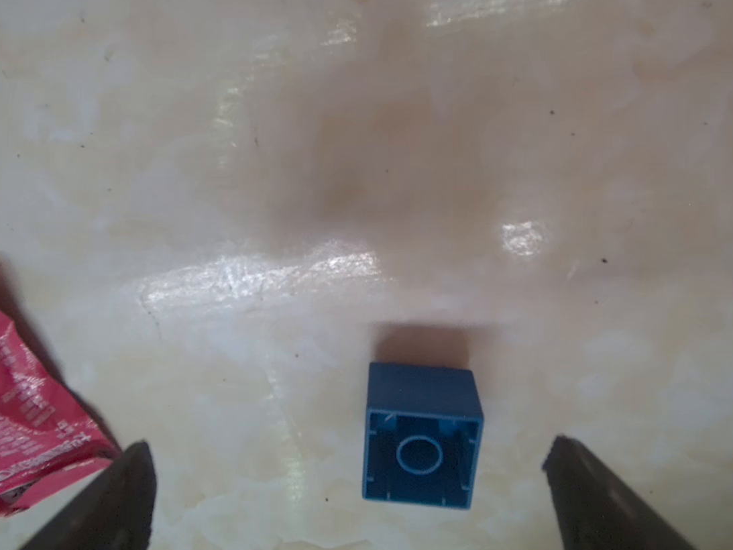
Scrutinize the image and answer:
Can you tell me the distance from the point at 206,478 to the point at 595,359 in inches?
5.53

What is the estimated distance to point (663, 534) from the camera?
0.07 metres

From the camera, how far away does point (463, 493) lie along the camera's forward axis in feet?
0.46

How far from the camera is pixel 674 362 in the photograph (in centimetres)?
14.4

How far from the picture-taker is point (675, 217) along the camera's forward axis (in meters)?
0.12

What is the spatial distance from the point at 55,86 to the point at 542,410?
0.17 m

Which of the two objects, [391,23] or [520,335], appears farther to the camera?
[520,335]

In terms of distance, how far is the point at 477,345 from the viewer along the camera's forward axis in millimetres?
145

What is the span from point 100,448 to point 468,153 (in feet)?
0.53

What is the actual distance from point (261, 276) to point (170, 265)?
2.9cm

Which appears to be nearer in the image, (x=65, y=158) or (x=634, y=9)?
(x=634, y=9)

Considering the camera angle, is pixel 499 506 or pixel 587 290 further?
pixel 499 506

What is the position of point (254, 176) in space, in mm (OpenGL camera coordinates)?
(-32, 27, -125)

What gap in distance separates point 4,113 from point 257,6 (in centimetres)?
8.0

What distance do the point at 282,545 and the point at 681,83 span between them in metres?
0.20

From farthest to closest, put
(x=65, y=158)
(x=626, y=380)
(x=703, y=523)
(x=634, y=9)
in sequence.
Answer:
(x=703, y=523)
(x=626, y=380)
(x=65, y=158)
(x=634, y=9)

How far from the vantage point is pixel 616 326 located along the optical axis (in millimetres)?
140

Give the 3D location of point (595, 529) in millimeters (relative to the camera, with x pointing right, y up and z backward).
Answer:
(40, -41, -87)

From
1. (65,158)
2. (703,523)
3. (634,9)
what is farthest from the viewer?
(703,523)

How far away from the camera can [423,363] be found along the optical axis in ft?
0.49

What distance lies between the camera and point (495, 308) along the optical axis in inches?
5.48

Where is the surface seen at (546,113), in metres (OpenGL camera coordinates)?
(0.046, 0.040, -0.114)

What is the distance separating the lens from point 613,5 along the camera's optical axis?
0.10m
